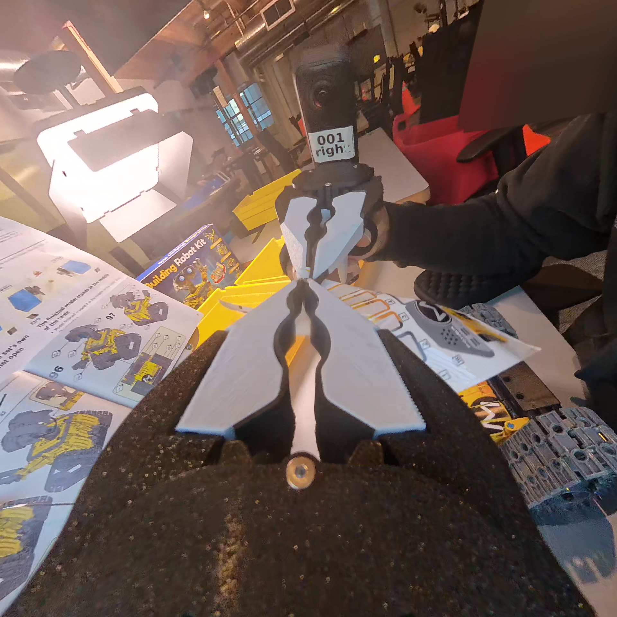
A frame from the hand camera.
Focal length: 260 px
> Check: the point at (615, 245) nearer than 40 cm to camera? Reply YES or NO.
YES
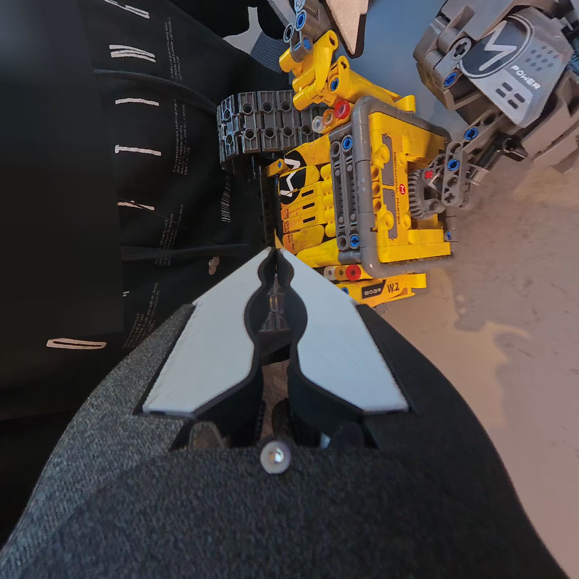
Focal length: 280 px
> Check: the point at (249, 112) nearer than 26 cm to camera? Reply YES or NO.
YES
